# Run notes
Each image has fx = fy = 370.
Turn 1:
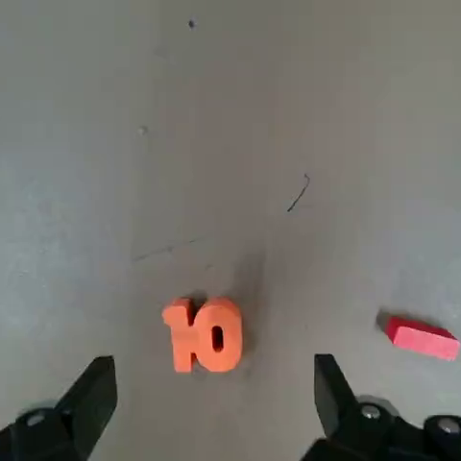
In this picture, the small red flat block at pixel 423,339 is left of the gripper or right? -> right
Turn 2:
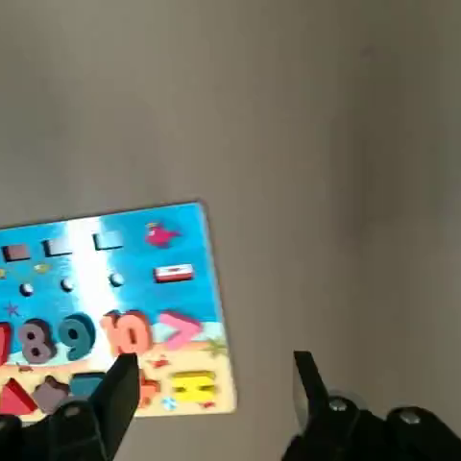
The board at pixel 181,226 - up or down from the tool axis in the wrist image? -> up
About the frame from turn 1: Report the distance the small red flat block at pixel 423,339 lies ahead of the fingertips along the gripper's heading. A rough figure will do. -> about 27 mm
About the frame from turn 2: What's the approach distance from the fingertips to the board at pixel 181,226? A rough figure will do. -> about 136 mm
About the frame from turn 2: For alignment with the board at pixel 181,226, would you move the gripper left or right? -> left
